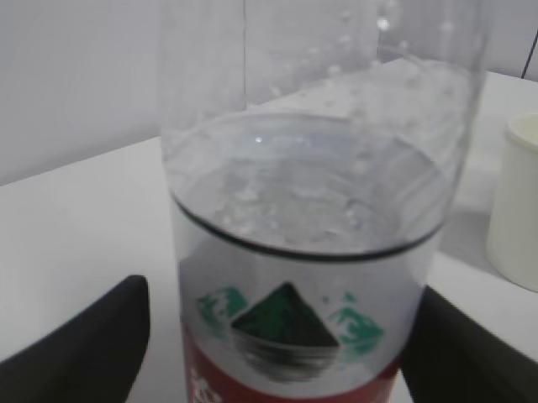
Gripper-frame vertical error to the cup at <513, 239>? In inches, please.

Down by 1.5 inches

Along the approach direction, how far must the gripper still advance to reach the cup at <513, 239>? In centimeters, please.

10.6 centimeters

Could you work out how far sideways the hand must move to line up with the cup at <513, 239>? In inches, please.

Right by 5.2 inches

